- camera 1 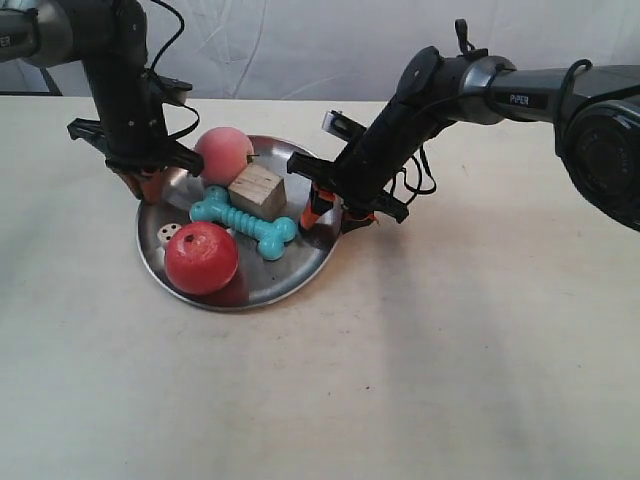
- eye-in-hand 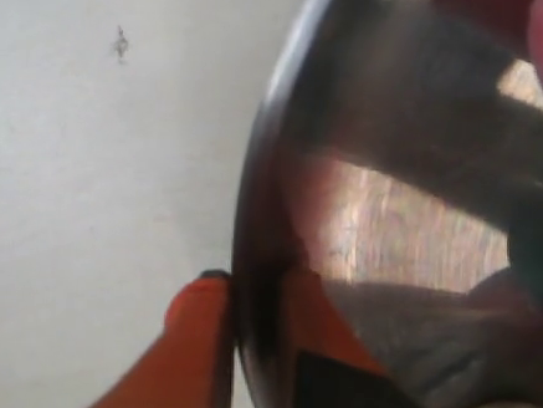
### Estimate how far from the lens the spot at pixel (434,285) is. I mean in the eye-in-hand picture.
It's 0.137 m away.

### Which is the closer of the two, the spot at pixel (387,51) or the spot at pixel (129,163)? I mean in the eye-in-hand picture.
The spot at pixel (387,51) sits closer.

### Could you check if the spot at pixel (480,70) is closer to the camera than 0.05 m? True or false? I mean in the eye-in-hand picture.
false

